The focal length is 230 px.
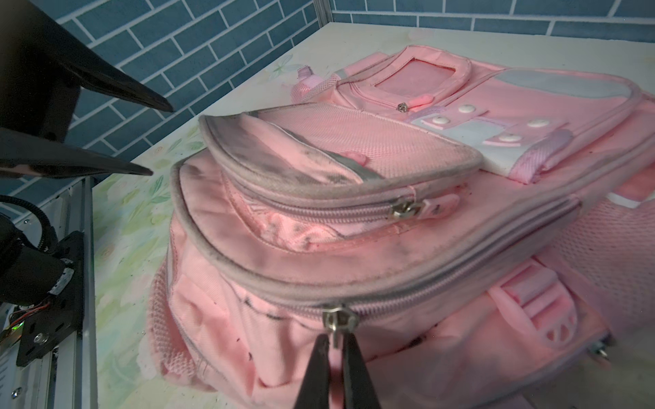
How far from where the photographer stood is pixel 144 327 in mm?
261

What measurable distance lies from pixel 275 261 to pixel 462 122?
0.182 m

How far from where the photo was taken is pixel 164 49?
1.684 feet

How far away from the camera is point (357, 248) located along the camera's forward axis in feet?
0.361

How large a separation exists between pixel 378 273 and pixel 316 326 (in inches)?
1.31

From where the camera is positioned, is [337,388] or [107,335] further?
[107,335]

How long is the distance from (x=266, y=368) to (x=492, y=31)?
59.3 centimetres

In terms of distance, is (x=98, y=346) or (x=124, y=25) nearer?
(x=98, y=346)

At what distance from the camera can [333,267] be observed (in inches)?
4.06

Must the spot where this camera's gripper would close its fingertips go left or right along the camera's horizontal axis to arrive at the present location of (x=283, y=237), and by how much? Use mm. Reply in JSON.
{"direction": "left", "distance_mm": 24}

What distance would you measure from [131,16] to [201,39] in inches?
4.91

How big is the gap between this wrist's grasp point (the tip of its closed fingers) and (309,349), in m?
0.012

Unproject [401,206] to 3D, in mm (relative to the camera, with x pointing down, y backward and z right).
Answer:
(-3, -113, 33)

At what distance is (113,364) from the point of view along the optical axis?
246 mm

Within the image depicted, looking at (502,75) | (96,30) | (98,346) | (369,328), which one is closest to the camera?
(369,328)

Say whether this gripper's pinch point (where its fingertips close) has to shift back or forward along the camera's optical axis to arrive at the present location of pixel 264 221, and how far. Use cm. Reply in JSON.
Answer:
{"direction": "forward", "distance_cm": 3.3}

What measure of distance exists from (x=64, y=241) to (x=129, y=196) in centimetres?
10.8

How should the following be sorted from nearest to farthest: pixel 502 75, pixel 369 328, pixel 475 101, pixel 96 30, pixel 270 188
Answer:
pixel 369 328 < pixel 270 188 < pixel 475 101 < pixel 502 75 < pixel 96 30

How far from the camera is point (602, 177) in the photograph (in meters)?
0.133

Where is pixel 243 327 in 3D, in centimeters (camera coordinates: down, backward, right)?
(4.9, -10.7, -4.2)

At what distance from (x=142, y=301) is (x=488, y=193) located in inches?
14.78

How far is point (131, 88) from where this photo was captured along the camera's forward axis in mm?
138

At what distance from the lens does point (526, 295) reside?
121 mm

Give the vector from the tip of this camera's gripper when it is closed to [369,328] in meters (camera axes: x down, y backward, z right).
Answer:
(-0.006, -0.002, 0.016)

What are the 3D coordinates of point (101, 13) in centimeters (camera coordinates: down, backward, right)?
(-35.5, -43.6, -43.7)

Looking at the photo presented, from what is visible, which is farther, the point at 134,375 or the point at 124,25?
the point at 124,25

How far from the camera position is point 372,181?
0.368 ft
